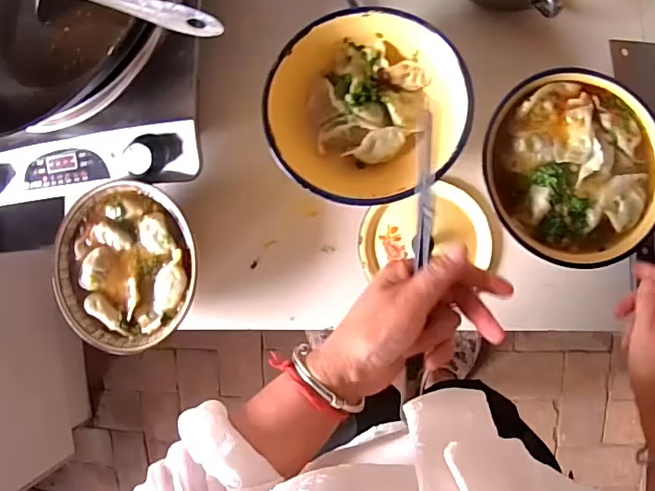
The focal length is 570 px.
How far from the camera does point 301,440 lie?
1.218 feet

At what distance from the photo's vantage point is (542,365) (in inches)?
48.70

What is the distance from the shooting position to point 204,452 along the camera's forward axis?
35.8 centimetres

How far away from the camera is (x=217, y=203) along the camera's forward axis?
613 mm

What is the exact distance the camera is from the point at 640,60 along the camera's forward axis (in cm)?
52.9

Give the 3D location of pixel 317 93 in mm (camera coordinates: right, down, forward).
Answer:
(-11, -153, 556)

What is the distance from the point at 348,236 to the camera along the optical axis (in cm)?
58.7

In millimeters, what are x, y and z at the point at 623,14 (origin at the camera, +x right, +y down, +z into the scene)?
(315, -269, 530)

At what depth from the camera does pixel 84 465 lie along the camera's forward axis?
5.038 ft

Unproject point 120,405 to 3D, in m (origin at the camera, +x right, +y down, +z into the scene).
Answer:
(-0.588, 0.428, 1.471)

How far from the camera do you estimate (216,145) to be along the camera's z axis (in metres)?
0.615

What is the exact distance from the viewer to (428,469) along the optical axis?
27.8 cm
